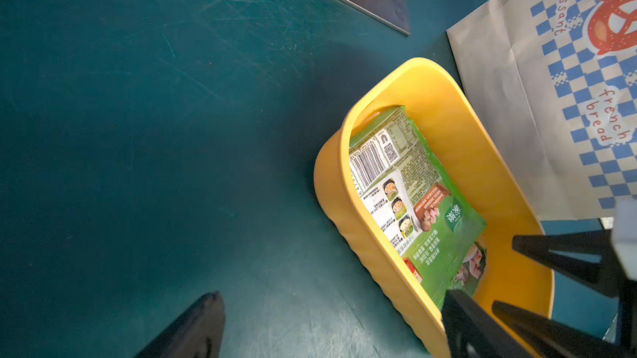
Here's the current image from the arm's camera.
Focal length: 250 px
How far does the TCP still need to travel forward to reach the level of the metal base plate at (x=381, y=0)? I'd say 270 mm.
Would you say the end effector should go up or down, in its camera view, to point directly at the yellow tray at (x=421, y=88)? Go up.
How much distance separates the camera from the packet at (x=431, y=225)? 234 mm or so.
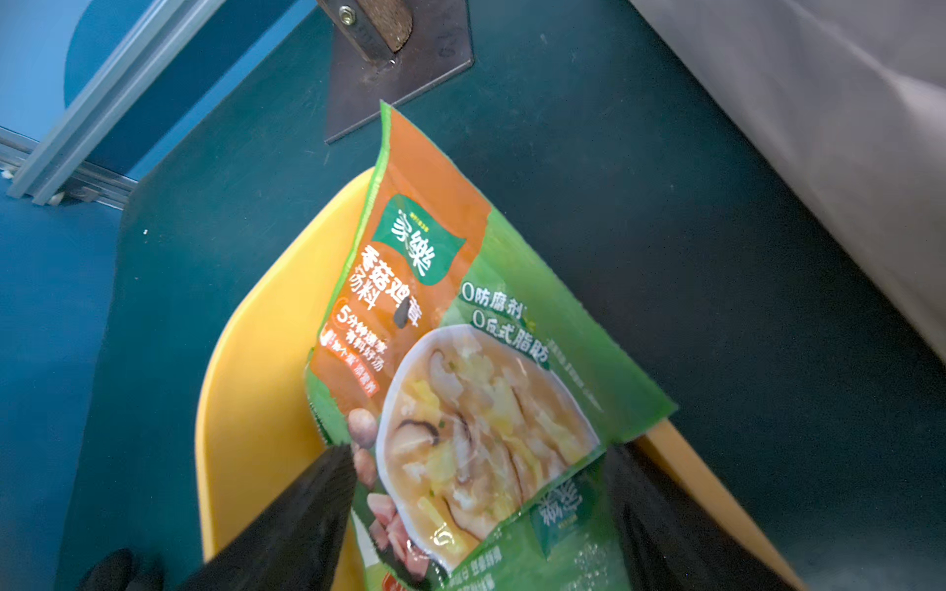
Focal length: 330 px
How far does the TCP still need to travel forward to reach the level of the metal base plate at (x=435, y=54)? I'd say 242 mm.
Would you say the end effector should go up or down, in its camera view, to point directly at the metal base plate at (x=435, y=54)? Go up.
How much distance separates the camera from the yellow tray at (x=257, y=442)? 173 mm or so.
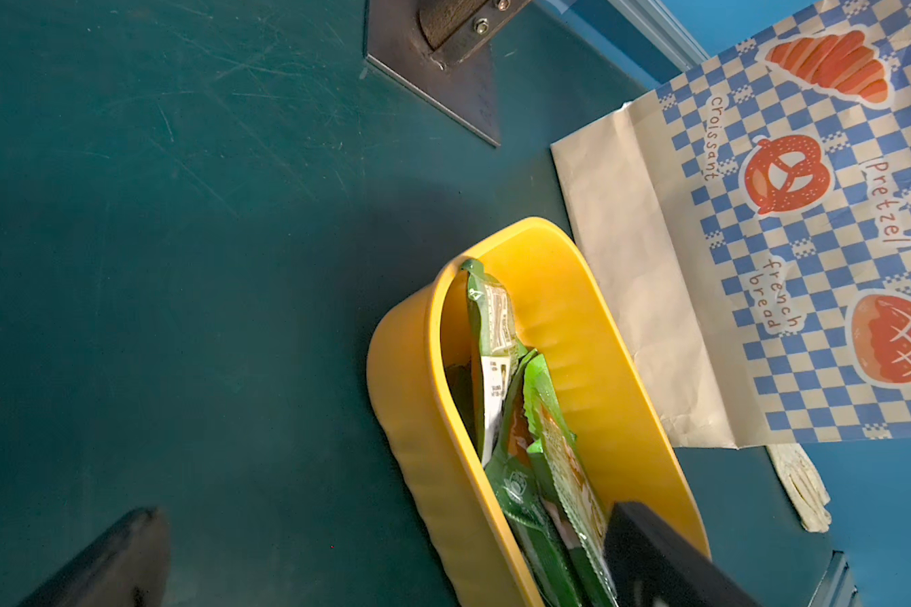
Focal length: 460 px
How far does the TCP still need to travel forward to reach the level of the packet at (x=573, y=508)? I'd say 63 mm.
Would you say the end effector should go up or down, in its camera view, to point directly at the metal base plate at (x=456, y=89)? Go up.
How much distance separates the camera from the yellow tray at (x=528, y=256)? 271 mm or so.
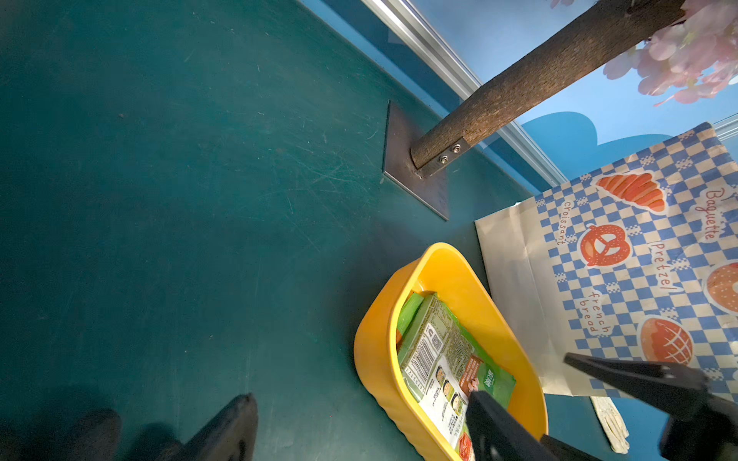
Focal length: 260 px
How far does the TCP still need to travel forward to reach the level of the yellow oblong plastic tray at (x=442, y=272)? I'd say 174 mm.
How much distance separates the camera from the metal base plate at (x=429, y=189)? 380 mm or so.
